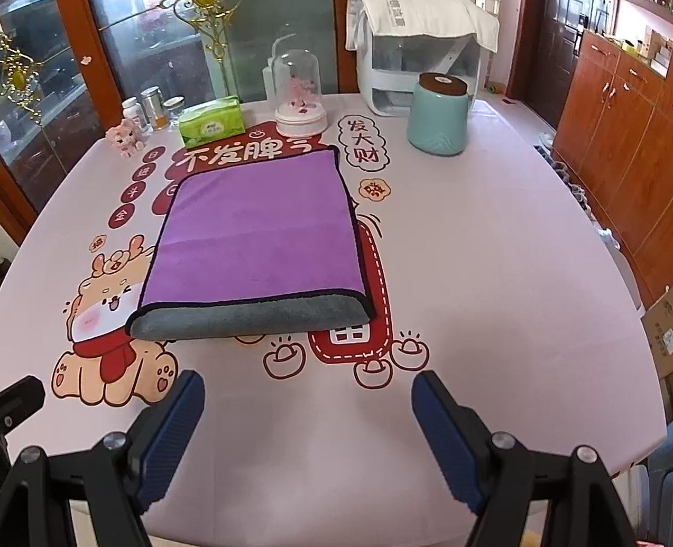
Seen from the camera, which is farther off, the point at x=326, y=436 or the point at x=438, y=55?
The point at x=438, y=55
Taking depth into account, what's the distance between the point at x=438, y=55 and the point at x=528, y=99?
117.2 inches
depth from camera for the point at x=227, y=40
24.4 inches
